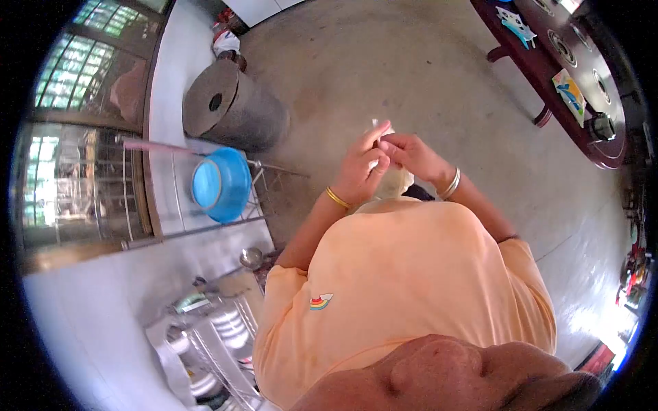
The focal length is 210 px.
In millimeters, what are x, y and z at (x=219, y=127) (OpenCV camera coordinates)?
(-584, -396, 877)

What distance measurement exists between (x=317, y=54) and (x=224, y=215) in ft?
4.83

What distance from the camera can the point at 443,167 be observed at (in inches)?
12.59

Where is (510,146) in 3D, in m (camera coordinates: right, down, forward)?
(1.208, -0.425, 1.047)

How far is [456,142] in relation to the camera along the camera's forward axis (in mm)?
1234

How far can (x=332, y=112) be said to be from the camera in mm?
1435

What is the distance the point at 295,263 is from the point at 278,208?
123.2 centimetres

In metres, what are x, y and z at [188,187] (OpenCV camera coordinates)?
(-0.769, -0.103, 0.886)

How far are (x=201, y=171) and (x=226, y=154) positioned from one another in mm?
150

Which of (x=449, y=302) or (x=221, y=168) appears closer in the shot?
(x=449, y=302)

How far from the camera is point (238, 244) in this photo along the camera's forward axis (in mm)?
1230

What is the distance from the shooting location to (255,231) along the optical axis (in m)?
1.46

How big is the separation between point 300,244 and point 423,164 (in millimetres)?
258

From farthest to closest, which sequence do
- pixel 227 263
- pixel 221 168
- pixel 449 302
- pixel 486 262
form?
pixel 227 263
pixel 221 168
pixel 486 262
pixel 449 302

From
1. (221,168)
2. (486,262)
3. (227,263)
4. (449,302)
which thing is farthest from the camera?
(227,263)

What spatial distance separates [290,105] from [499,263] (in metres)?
1.66

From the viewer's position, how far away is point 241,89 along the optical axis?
86.4cm

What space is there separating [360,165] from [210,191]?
2.594ft

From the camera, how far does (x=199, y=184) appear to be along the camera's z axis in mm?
846

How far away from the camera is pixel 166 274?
2.032 ft

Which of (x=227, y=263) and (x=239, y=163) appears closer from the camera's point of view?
(x=239, y=163)

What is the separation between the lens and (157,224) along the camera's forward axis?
0.66 meters
